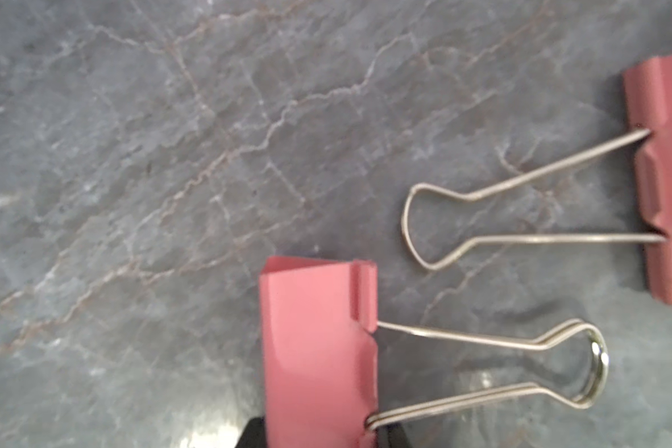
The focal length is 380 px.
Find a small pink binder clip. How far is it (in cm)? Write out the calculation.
Position in the image: (320, 319)
Opposite edges: (265, 389), (606, 373)
Size in pixels = √((606 − 265)² + (389 − 373)²) = 341 px
True size ≈ 8.3 cm
Depth = focal length × true size ÷ size in pixels = 380 × 8.3 ÷ 341 = 9.2 cm
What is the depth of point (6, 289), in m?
0.103
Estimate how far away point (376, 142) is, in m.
0.093
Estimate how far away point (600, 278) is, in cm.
9.2
